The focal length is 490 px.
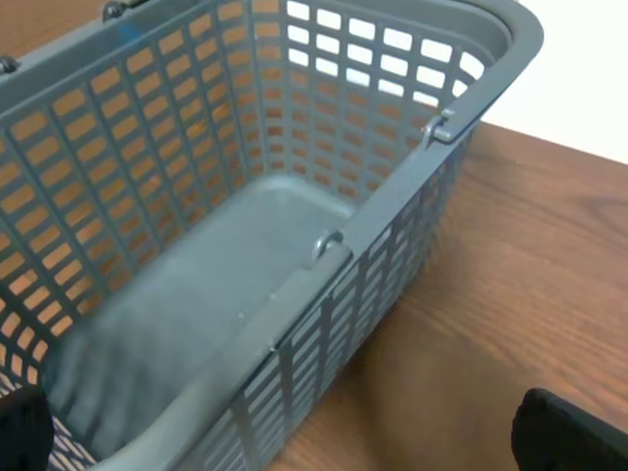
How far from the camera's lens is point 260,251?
53.5cm

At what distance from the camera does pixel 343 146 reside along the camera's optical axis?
20.46 inches

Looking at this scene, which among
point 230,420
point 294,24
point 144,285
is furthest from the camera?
point 144,285

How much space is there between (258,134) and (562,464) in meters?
0.510

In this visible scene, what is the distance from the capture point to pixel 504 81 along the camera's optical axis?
28.9cm

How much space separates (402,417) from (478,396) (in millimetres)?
73

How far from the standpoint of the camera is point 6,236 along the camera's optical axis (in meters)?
0.366

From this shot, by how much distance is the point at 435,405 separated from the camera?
1.453 ft

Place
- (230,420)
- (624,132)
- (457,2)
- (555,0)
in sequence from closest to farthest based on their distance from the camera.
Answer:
(230,420) → (457,2) → (555,0) → (624,132)

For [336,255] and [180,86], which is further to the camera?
[180,86]

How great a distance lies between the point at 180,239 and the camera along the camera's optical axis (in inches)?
20.97

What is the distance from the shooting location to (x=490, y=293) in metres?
0.521

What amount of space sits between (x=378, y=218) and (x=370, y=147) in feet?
0.931

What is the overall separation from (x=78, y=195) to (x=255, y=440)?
0.254 m

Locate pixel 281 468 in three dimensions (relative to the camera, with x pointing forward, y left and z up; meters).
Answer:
(0.409, 0.029, -0.198)

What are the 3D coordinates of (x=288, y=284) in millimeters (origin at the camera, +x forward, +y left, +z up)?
(192, 11, -19)

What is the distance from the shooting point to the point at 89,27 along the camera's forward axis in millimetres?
361

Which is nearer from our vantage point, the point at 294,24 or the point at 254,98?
the point at 294,24

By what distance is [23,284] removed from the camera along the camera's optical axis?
0.396 meters

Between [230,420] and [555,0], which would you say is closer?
[230,420]

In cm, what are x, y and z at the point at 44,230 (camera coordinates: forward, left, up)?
(38.5, 22.3, 0.4)

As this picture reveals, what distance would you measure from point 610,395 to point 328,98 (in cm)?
37.8

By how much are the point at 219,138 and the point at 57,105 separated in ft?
0.611
